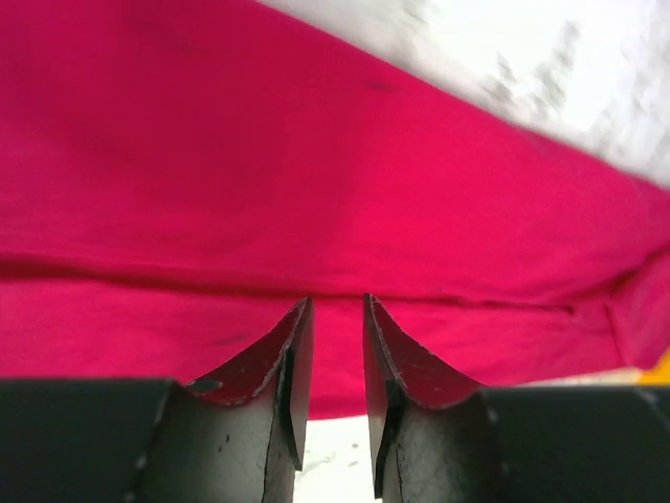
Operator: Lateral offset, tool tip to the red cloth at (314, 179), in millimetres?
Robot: 10 mm to the left
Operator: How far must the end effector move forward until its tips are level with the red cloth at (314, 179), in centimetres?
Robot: 6.5 cm
